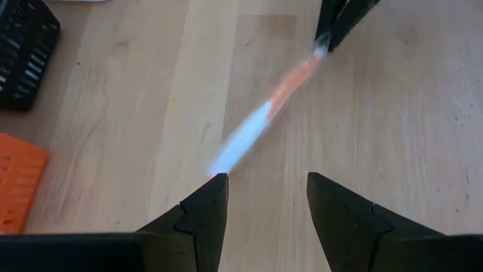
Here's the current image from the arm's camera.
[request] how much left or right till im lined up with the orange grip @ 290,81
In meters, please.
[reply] Right by 0.025 m
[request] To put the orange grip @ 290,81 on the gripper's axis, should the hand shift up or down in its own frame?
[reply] Up
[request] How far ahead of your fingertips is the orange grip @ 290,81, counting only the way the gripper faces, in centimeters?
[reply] 9.1 cm
